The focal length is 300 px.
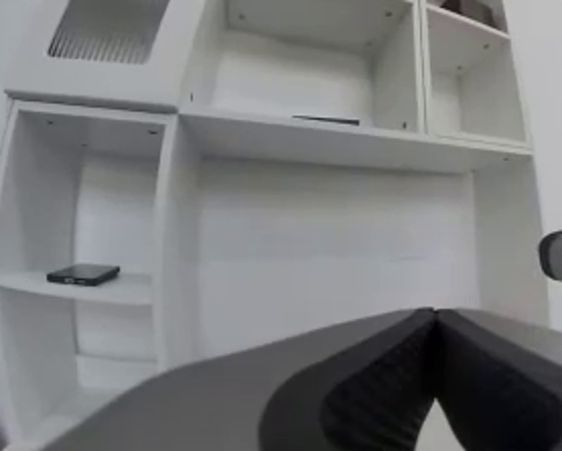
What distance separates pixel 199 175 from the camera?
64.7 cm

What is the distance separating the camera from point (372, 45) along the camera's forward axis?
0.649 m

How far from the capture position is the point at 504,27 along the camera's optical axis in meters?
0.500

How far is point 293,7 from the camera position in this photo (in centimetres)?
56.5

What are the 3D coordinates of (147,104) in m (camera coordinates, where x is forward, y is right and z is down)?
(0.423, -0.193, -0.155)

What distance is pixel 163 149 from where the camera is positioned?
0.437m

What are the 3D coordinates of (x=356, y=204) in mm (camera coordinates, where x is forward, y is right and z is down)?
(693, 167, -46)

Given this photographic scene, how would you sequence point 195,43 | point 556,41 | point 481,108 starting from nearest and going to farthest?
1. point 195,43
2. point 481,108
3. point 556,41

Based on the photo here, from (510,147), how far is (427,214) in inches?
10.97

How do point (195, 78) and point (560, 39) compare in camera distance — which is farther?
point (560, 39)

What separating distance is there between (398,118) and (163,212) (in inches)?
17.30

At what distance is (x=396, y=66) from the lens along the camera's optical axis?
21.82 inches

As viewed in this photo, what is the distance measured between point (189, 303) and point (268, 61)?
53.6 cm

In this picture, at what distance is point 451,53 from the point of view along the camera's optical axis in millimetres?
609

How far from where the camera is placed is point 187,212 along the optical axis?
0.565 m

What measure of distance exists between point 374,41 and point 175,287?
655 mm

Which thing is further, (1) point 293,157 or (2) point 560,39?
(2) point 560,39

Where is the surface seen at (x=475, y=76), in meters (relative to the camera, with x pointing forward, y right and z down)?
(0.631, 0.495, -0.397)

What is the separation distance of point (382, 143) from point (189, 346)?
48.8 centimetres

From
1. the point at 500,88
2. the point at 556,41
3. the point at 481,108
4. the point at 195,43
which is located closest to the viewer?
the point at 195,43

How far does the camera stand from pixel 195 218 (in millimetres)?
625

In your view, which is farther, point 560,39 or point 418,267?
point 560,39

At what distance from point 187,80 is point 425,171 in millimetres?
565
